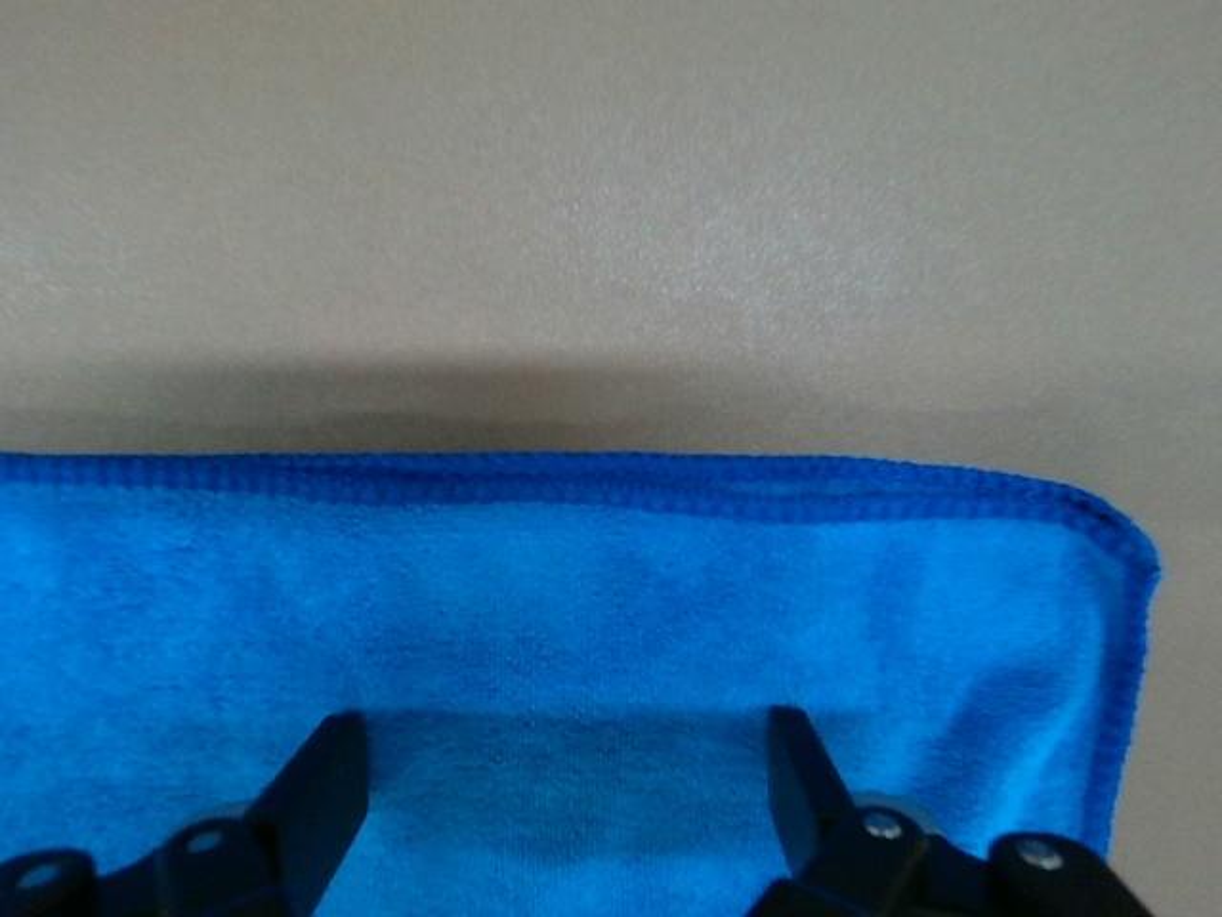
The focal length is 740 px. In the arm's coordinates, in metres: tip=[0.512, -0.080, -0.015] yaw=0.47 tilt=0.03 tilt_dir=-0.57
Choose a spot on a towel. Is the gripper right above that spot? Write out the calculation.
Towel: at (571, 574)
Where the gripper would land: (567, 730)
Error right in the picture ≈ 0.002 m
Error up in the picture ≈ 0.040 m
Picture right, in the arm's axes = (cos(yaw), sin(yaw)) = (cos(0.47), sin(0.47)) = (0.892, 0.453)
Picture up, in the arm's axes = (-sin(yaw), cos(yaw)) = (-0.453, 0.892)
Move = error right * picture right + error up * picture up = 0.002 * (0.892, 0.453) + 0.040 * (-0.453, 0.892) = (-0.016, 0.037) m
New position = tip + move = (0.512, -0.080) + (-0.016, 0.037) = (0.496, -0.043) m
Length of the move = sqrt((-0.016)^2 + 0.037^2) = 0.040 m
Lined up (within 0.02 m)? 0.040 >= 0.02, so no
